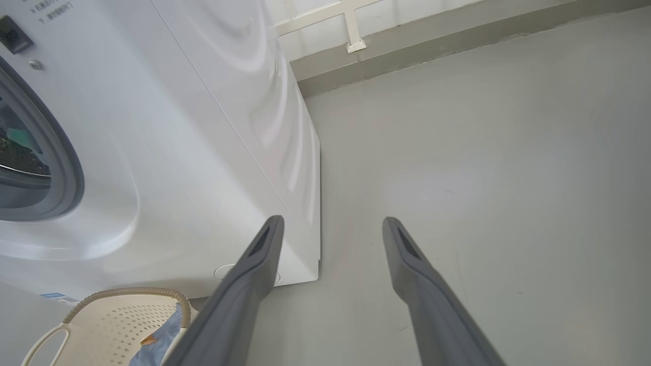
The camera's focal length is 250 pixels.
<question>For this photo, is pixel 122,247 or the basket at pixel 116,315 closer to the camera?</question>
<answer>pixel 122,247</answer>
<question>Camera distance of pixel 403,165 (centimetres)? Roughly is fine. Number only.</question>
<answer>57</answer>
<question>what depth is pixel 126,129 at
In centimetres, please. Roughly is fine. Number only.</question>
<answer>21</answer>
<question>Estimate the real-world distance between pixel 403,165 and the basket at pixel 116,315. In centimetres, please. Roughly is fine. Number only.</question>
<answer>63</answer>
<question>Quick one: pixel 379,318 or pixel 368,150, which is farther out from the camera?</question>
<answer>pixel 368,150</answer>
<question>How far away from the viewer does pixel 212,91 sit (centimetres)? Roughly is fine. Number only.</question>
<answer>24</answer>
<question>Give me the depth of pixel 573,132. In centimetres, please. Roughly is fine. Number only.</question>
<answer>49</answer>
